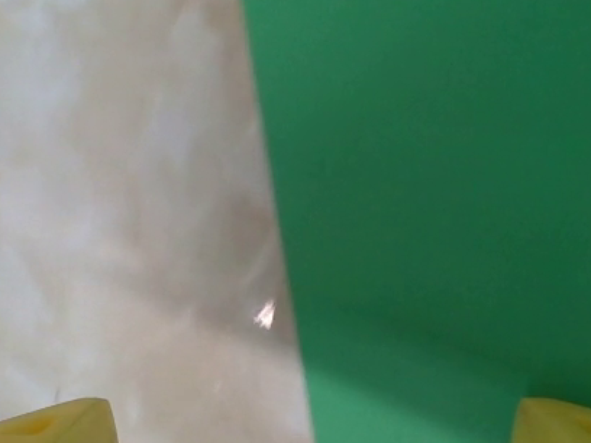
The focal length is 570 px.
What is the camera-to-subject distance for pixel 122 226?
122mm

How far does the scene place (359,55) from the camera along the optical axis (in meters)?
0.09

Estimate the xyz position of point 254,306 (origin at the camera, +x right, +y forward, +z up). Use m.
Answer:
(-0.008, 0.111, -0.016)

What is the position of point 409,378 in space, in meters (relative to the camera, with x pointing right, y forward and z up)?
(0.020, 0.098, -0.027)

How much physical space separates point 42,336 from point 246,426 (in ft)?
0.19

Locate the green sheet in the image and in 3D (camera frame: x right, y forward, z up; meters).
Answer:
(514, 146), at (0.032, 0.082, 0.011)

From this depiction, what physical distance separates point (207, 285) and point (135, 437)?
4.6 cm

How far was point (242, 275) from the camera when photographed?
0.11m

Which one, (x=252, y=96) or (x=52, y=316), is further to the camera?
(x=52, y=316)

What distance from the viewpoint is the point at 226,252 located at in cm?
11.1

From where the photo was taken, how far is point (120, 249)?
0.405 feet

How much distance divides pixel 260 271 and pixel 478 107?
0.05m

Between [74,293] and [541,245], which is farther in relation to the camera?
[74,293]

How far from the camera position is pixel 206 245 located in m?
0.11

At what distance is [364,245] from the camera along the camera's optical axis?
0.10 m

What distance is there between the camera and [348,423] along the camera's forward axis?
0.351 feet

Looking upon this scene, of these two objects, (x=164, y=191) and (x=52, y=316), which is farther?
(x=52, y=316)

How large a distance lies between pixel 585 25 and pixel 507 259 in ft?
0.11
